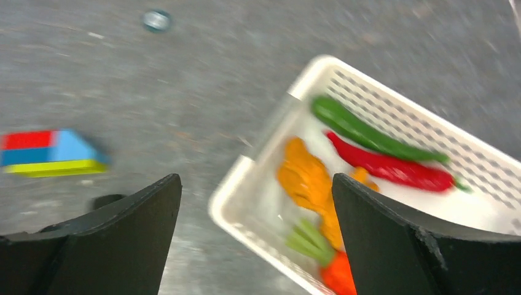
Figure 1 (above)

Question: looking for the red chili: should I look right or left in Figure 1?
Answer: right

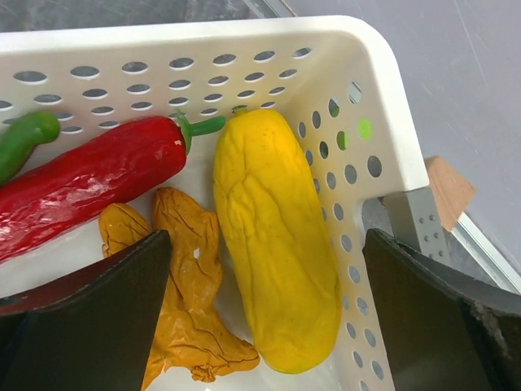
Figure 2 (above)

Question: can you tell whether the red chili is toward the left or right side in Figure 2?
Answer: left

